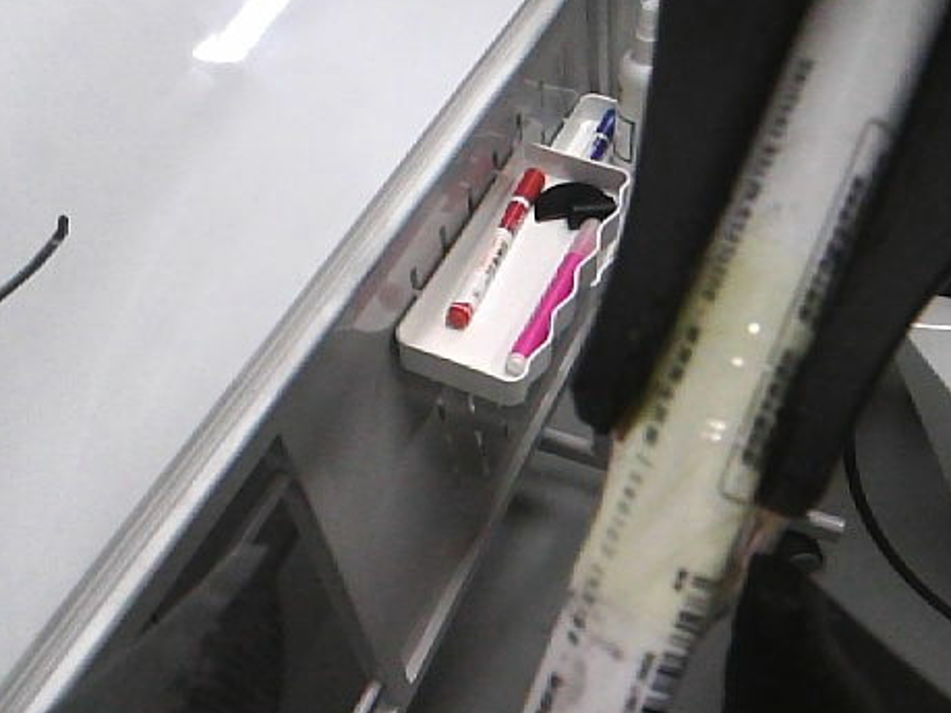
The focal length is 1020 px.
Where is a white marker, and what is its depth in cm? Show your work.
Location: (670, 523)
Endpoints: (662, 359), (778, 402)
Size in pixels = √((778 - 662)² + (402 - 359)²) = 124 px
Actual size ≈ 1.2 cm
Distance from the camera = focal length × actual size / size in pixels = 1020 × 1.2 / 124 = 9.9 cm
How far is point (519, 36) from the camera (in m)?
0.55
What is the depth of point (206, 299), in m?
0.39
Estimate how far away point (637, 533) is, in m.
0.10
